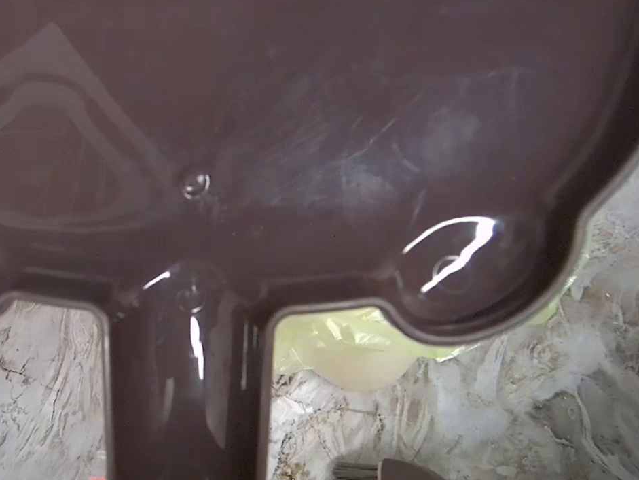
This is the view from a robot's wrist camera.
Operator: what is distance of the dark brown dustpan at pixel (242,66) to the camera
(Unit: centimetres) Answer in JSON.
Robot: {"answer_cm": 7.7}
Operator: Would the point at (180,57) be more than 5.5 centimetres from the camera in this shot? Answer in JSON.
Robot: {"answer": true}
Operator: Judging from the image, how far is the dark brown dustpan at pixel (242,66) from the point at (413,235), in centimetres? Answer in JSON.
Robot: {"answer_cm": 4.0}
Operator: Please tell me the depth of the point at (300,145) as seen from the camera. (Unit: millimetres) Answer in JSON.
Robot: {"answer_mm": 81}
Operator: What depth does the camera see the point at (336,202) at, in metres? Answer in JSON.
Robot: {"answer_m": 0.084}
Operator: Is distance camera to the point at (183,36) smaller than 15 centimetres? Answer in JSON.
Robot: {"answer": true}
